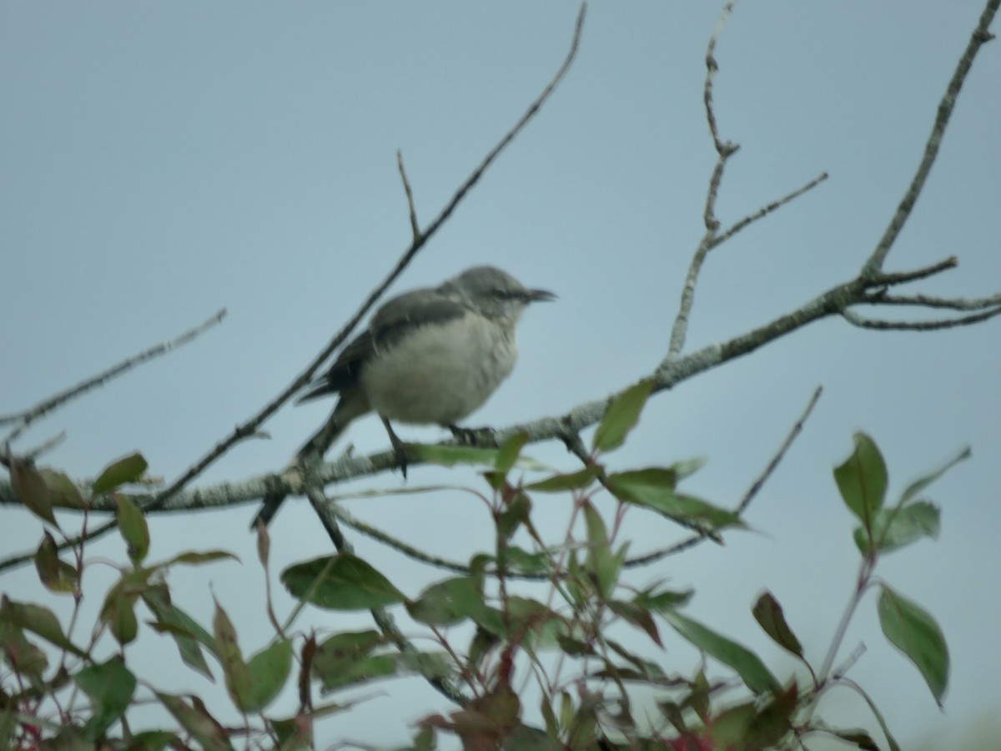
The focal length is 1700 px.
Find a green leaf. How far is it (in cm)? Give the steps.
Pixel: (667, 497)
Edges: (609, 475), (742, 526)
Size in the image = √((742 - 609)² + (526 - 475)²) = 142 px
Actual size ≈ 6.2 cm
Distance = focal length × actual size / size in the image = 1700 × 6.2 / 142 = 74.2 cm
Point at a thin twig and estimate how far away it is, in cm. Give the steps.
Pixel: (376, 612)
Edges: (309, 480), (459, 704)
Size in the image = √((459 - 309)² + (704 - 480)²) = 270 px
Actual size ≈ 16.4 cm
Distance = focal length × actual size / size in the image = 1700 × 16.4 / 270 = 103.3 cm
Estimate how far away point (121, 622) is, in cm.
74.6
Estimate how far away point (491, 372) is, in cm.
149.5
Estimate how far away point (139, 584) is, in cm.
74.0
